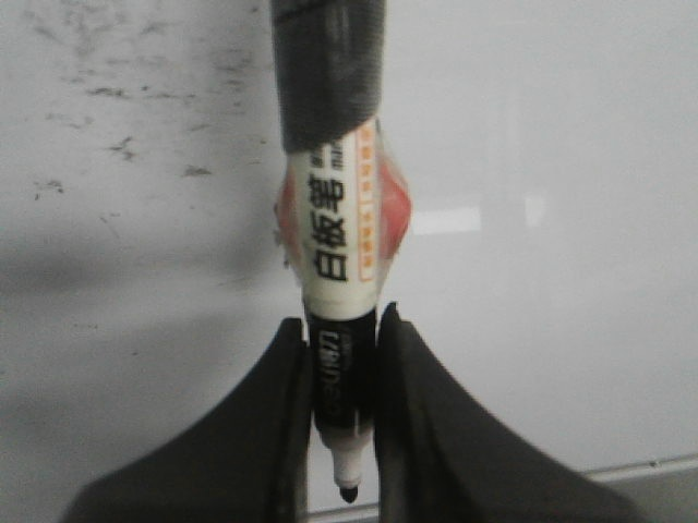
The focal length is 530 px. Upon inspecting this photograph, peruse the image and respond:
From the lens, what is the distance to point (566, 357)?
254 mm

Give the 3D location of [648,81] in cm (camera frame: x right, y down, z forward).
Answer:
(9.2, -4.8, 16.6)

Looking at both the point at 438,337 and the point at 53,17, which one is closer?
the point at 53,17

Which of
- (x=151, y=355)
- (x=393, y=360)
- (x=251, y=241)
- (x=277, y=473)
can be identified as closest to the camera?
(x=277, y=473)

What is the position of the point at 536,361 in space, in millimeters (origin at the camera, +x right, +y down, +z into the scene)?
(88, 59, 254)

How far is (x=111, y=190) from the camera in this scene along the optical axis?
156 millimetres

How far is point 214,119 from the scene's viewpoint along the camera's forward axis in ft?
0.48

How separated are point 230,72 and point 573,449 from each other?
28.2 centimetres

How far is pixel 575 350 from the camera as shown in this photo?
0.824 ft

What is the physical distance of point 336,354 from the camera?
3.91 inches

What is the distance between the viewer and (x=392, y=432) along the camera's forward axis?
0.09 metres

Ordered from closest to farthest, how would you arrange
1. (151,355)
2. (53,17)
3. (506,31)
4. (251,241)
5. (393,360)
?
(393,360), (53,17), (506,31), (251,241), (151,355)

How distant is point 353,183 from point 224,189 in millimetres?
87

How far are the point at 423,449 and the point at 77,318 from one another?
0.515 ft

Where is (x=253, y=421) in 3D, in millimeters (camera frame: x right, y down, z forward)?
(-13, 25, 73)

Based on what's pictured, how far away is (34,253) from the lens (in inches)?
6.52

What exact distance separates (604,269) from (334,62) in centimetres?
18.1

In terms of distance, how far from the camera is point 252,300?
0.19 metres

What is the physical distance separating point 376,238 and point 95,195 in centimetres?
10.2

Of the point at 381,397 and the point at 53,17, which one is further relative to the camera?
the point at 53,17

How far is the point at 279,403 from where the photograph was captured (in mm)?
78

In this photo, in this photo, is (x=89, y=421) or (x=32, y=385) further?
(x=89, y=421)
